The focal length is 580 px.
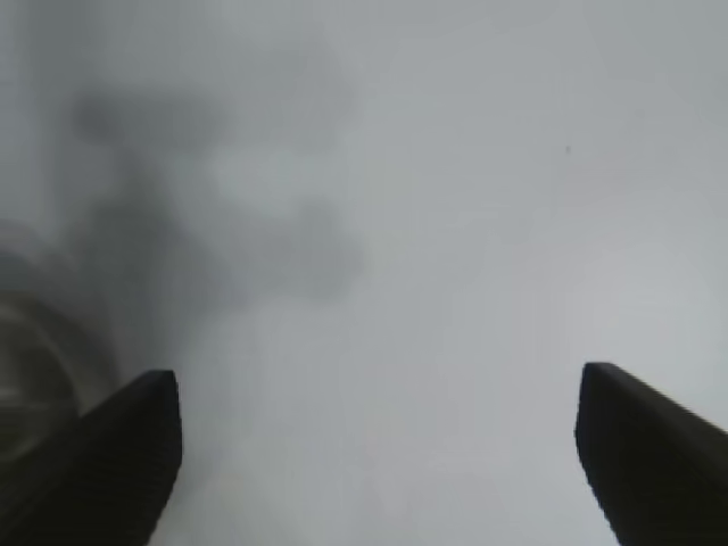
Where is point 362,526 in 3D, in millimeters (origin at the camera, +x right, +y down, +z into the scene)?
(-4, 176, 389)

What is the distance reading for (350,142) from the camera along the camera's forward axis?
0.39m

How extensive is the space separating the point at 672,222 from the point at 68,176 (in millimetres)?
408

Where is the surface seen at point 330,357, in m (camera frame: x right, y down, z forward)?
(-0.025, 0.066, 0.395)

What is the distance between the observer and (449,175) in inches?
15.21

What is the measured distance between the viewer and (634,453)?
10.0 cm

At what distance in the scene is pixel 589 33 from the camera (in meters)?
0.38

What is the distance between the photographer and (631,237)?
372 mm

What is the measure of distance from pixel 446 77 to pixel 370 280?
0.14 m

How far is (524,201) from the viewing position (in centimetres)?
38.1

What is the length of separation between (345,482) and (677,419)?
0.33 meters

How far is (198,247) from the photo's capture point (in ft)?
1.33

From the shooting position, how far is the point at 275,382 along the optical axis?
39.9 cm

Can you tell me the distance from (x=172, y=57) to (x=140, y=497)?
368 mm

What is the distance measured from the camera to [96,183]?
41.5cm

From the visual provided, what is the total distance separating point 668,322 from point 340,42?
279 millimetres

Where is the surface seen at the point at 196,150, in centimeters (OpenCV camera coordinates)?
(-11.9, -7.6, 40.7)

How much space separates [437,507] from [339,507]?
65mm
